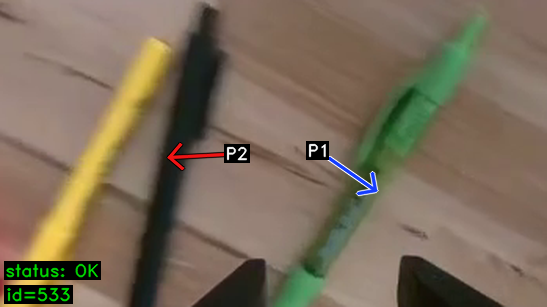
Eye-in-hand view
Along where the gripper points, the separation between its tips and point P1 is 6.5 centimeters.
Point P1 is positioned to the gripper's right.
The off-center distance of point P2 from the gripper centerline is 4.8 centimeters left.
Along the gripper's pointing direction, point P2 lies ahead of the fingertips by 6.8 centimeters.
